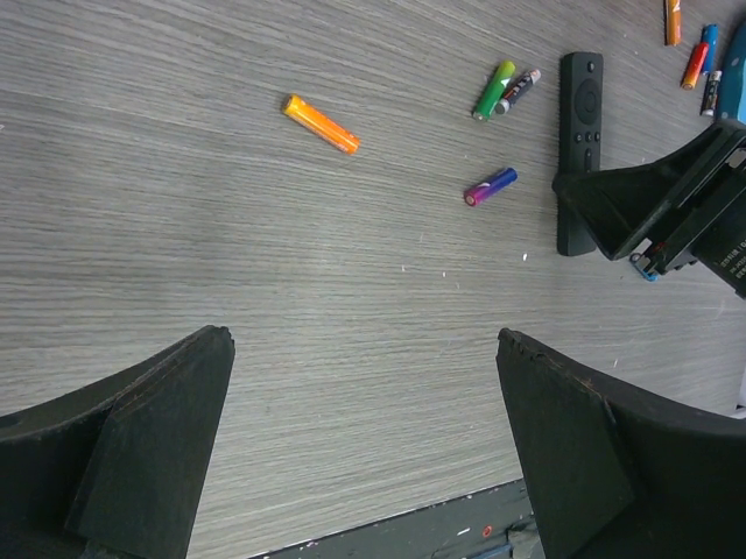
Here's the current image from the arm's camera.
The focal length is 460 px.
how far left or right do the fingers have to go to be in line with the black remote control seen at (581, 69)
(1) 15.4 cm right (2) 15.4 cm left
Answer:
1
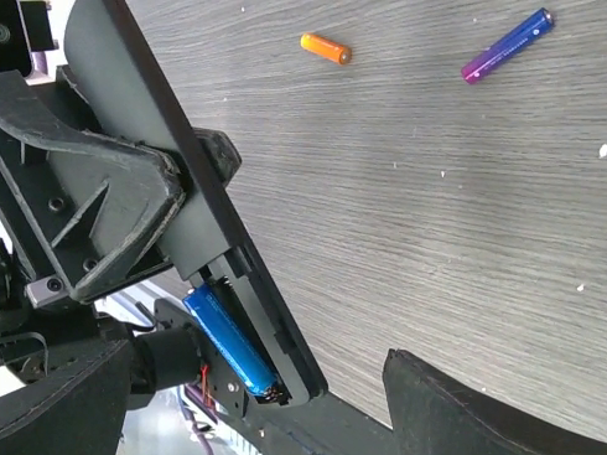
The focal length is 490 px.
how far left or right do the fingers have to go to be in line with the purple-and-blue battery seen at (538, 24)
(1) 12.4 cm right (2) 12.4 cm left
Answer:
1
